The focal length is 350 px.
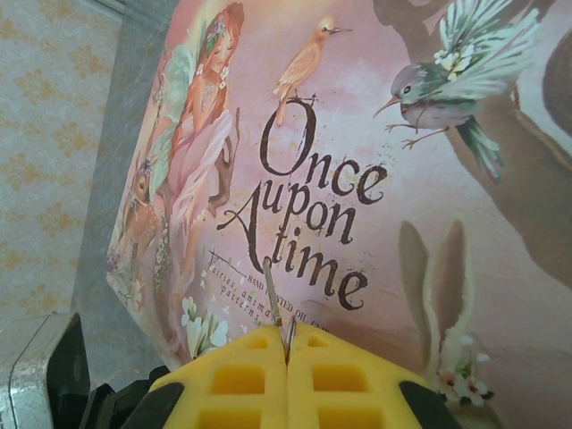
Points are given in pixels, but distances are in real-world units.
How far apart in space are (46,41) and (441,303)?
728mm

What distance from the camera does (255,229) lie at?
0.397 feet

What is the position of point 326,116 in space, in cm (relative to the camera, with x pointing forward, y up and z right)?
(10.5, 2.9, 1.1)

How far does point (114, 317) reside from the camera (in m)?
0.425

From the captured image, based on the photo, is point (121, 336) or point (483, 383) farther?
point (121, 336)

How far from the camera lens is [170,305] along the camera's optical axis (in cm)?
15.7

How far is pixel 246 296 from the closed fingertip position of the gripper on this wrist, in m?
0.031

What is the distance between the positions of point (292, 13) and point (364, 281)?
96 mm

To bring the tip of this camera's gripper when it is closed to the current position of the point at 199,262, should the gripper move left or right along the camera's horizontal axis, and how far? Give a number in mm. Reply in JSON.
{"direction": "left", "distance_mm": 38}

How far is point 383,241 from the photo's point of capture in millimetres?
86

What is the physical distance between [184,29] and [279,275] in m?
0.152

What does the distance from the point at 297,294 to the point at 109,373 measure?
1.360ft

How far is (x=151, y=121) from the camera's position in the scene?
20.1cm

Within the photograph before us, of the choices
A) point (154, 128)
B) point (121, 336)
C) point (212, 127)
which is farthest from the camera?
point (121, 336)

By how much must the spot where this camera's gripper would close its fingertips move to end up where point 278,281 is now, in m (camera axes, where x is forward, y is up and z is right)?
(0.016, 0.014, -0.004)

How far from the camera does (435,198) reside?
0.259 ft

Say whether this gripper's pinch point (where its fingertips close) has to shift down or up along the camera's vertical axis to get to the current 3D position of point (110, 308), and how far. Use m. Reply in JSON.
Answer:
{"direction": "down", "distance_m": 0.089}

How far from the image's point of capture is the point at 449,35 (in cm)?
8.1

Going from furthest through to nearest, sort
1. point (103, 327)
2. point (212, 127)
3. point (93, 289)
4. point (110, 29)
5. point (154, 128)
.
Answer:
point (110, 29)
point (93, 289)
point (103, 327)
point (154, 128)
point (212, 127)

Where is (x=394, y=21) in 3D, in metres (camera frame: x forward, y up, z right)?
(0.092, 0.051, 0.028)

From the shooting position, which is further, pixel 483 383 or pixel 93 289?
pixel 93 289

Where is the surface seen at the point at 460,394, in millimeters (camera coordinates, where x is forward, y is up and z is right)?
(69, -36, 34)

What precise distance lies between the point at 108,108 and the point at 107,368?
1.319 feet

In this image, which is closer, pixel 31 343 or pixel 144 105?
pixel 31 343

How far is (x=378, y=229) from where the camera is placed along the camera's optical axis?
88 mm

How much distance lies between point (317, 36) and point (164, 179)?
0.105m

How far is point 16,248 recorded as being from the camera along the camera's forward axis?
1.846ft
